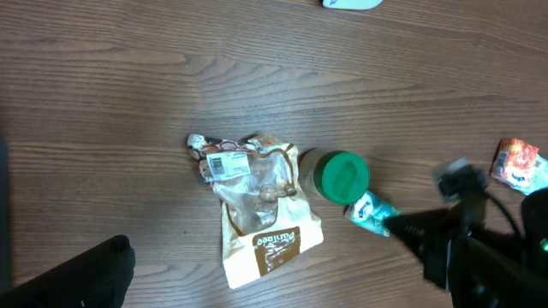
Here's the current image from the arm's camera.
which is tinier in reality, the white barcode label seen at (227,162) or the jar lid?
The white barcode label
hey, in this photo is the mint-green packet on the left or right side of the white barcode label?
Right
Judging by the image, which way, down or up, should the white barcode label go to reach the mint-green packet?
Down
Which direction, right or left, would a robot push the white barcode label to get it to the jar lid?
Right
